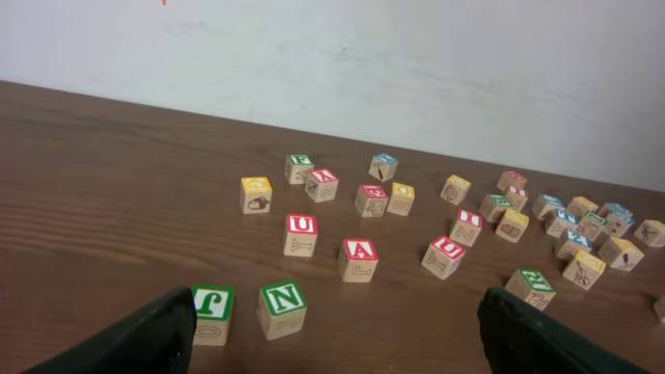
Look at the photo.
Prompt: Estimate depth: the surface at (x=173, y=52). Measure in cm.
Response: Around 53 centimeters

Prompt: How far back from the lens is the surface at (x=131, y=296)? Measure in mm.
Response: Around 266 millimeters

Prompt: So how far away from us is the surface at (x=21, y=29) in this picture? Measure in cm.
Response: Around 50 centimeters

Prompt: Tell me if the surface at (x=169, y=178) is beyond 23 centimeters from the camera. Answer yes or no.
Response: Yes

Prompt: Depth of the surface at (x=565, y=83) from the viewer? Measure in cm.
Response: Around 61 centimeters

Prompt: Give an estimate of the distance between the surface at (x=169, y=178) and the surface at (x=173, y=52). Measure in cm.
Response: Around 25 centimeters

